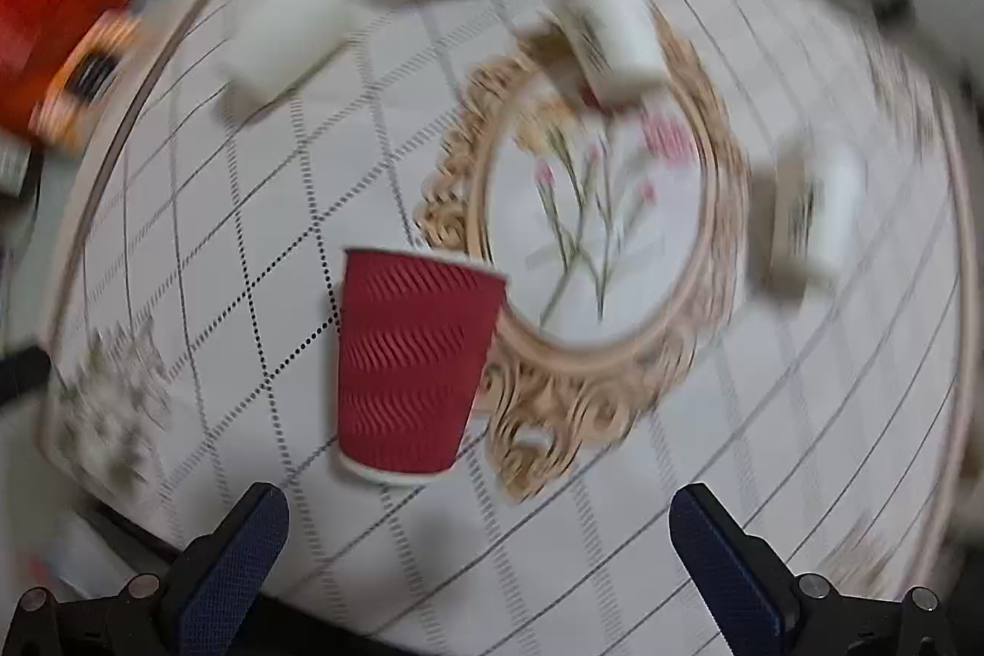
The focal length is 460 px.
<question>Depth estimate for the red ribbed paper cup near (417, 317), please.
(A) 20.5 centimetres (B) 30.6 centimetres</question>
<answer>(A) 20.5 centimetres</answer>
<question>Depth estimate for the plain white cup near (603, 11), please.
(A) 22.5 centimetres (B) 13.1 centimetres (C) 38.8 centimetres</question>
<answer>(A) 22.5 centimetres</answer>
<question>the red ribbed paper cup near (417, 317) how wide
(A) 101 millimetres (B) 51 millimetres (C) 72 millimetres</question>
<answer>(C) 72 millimetres</answer>
